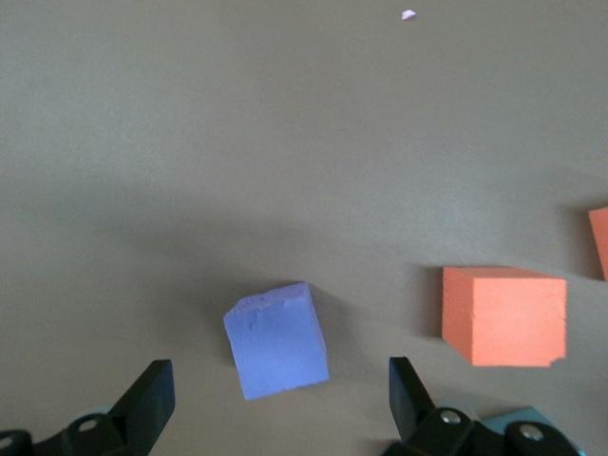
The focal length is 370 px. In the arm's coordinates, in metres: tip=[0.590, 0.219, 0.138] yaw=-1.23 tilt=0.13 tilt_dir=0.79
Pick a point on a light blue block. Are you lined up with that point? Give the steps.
Light blue block: at (279, 351)
Where the gripper would land: (295, 318)
Gap right in the picture: about -0.011 m
Gap up in the picture: about -0.023 m
Picture right, in the arm's axes = (cos(yaw), sin(yaw)) = (cos(-1.23), sin(-1.23)) = (0.334, -0.942)
Picture up, in the arm's axes = (-sin(yaw), cos(yaw)) = (0.942, 0.334)
Move = gap right * picture right + gap up * picture up = -0.011 * (0.334, -0.942) + (-0.023) * (0.942, 0.334) = (-0.025, 0.003) m
Goal = tip + move = (0.590, 0.219) + (-0.025, 0.003) = (0.565, 0.222) m
Distance to move = sqrt((-0.025)^2 + 0.003^2) = 0.025 m
Lined up (within 0.02 m)? 0.025 >= 0.02, so no
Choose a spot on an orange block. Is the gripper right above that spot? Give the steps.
Orange block: at (503, 313)
Where the gripper would land: (295, 318)
Gap right in the picture: about 0.139 m
Gap up in the picture: about 0.002 m
Picture right, in the arm's axes = (cos(yaw), sin(yaw)) = (cos(-1.23), sin(-1.23)) = (0.334, -0.942)
Picture up, in the arm's axes = (-sin(yaw), cos(yaw)) = (0.942, 0.334)
Move = gap right * picture right + gap up * picture up = 0.139 * (0.334, -0.942) + 0.002 * (0.942, 0.334) = (0.048, -0.130) m
Goal = tip + move = (0.590, 0.219) + (0.048, -0.130) = (0.638, 0.089) m
Distance to move = sqrt(0.048^2 + (-0.130)^2) = 0.139 m
Lined up (within 0.02 m)? 0.139 >= 0.02, so no
